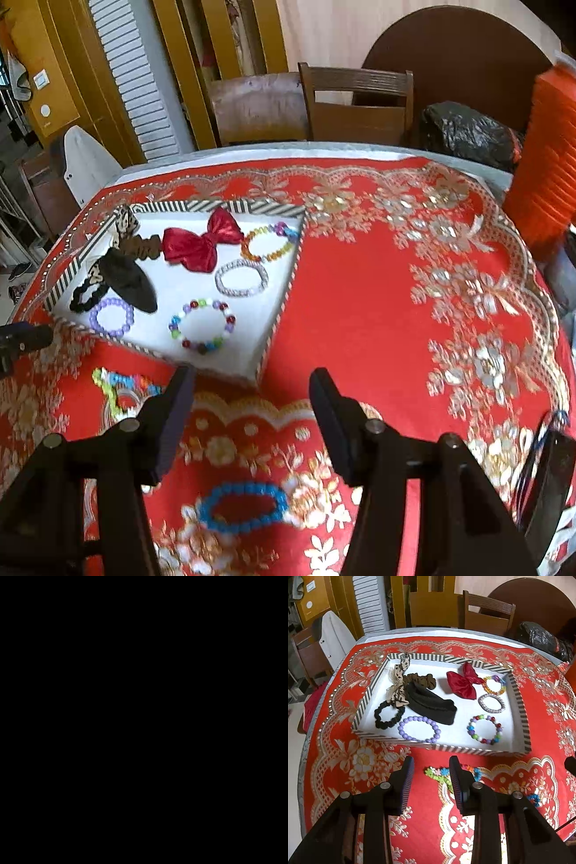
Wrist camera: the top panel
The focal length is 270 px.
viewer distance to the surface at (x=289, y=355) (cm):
25.3
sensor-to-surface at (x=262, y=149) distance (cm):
54.6
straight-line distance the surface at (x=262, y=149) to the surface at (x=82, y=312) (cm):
48.2
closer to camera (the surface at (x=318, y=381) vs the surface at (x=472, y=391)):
surface at (x=318, y=381)
